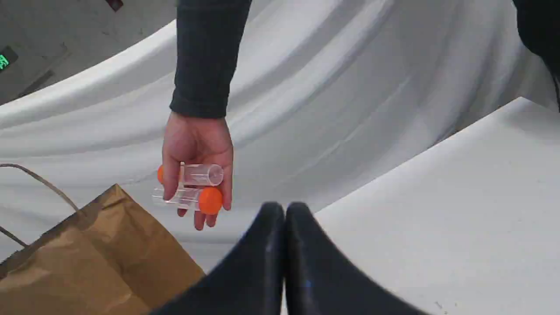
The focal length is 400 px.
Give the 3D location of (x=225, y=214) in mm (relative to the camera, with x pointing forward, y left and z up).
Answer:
(1290, 188, -258)

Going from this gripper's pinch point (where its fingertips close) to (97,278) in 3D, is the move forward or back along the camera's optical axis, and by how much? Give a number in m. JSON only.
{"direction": "forward", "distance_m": 0.187}

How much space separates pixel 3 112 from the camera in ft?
3.870

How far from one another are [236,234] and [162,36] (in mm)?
664

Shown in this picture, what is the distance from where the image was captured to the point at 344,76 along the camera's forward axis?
114.2 centimetres

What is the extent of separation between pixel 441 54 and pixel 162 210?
3.233 feet

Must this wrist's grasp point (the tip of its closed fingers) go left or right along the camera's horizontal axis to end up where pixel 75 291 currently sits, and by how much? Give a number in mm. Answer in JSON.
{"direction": "left", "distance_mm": 155}

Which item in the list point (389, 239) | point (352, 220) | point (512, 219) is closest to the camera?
point (512, 219)

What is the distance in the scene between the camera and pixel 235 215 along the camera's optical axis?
1293 millimetres

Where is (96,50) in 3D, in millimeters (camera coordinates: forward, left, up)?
(4327, 2021, 902)

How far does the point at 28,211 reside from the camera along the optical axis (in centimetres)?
140.0

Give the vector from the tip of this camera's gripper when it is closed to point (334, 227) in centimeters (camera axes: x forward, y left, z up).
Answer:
(51.0, -8.0, -11.7)

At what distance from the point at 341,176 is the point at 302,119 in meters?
0.247

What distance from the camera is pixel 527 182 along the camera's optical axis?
0.465 meters

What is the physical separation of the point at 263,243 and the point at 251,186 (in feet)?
3.857

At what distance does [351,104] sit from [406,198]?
0.626 meters

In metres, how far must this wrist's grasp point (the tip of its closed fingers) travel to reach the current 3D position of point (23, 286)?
0.263

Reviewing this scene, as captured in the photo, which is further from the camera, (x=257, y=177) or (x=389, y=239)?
(x=257, y=177)

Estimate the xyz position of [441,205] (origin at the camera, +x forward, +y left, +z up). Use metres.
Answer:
(0.521, -0.205, -0.093)

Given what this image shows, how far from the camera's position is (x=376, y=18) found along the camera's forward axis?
1.082 meters

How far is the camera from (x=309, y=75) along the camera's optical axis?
44.63 inches

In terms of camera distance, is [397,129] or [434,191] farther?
[397,129]

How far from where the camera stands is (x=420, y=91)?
3.984 feet

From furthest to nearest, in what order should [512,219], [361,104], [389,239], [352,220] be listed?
[361,104], [352,220], [389,239], [512,219]

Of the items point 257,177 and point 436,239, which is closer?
point 436,239

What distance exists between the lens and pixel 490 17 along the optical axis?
3.794ft

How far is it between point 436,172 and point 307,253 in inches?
21.81
